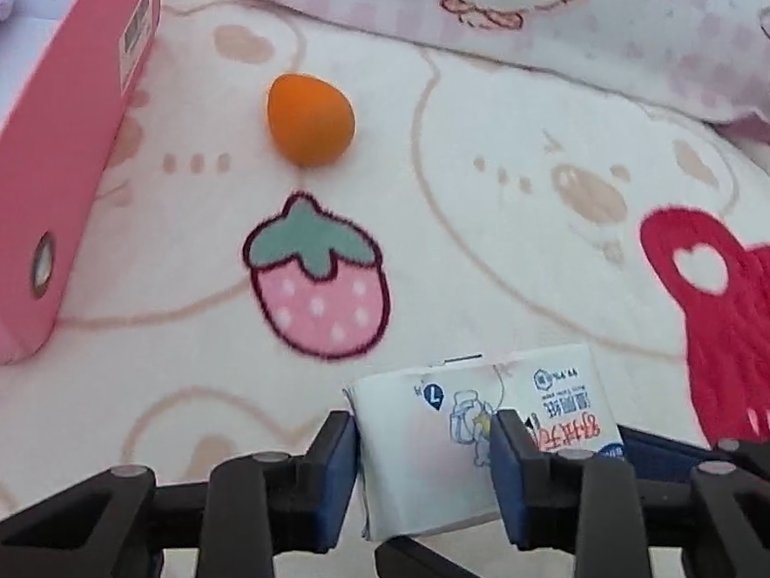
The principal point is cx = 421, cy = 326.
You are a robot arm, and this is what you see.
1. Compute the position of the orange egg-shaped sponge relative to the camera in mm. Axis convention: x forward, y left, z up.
(296, 51, 73)
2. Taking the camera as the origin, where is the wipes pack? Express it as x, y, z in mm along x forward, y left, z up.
(154, 4, -38)
